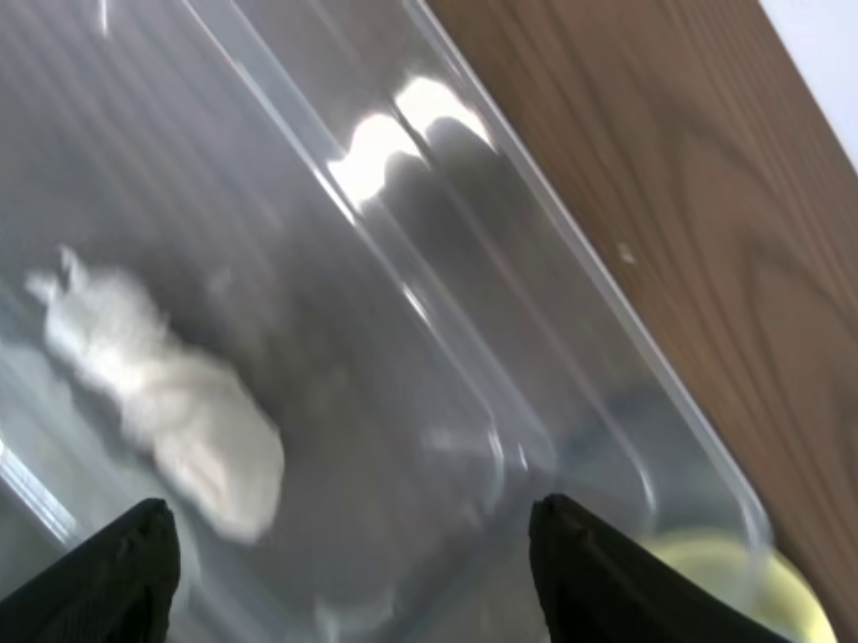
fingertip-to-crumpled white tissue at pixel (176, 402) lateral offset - Left 53 millimeters.
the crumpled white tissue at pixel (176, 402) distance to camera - 177 millimeters.
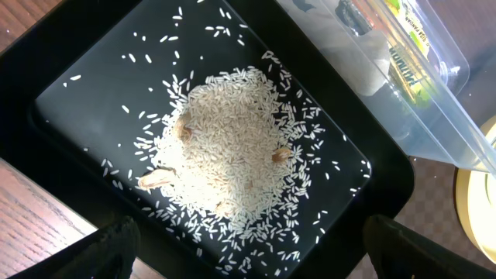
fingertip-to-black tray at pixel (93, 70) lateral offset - Left 113 millimeters.
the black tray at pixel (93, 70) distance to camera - 181 millimeters.
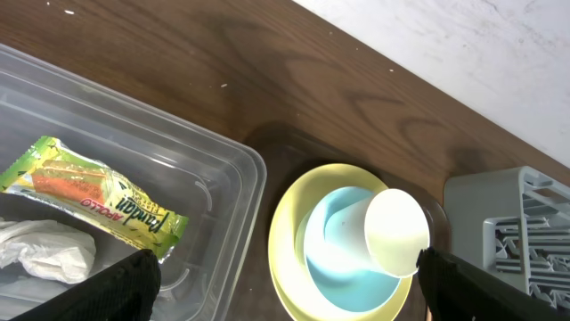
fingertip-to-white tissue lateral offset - Left 165 millimeters.
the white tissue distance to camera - 195 millimeters.
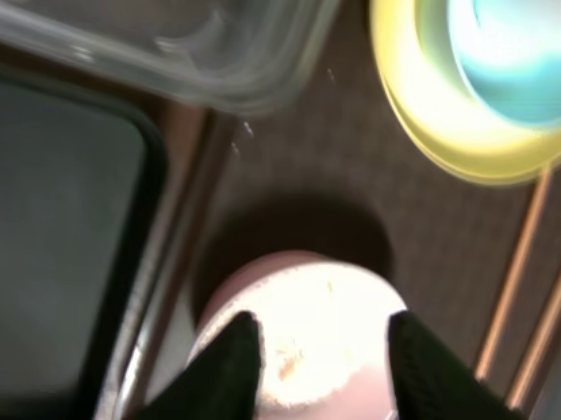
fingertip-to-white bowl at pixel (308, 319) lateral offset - Left 7 millimeters.
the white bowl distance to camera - 255 millimeters.
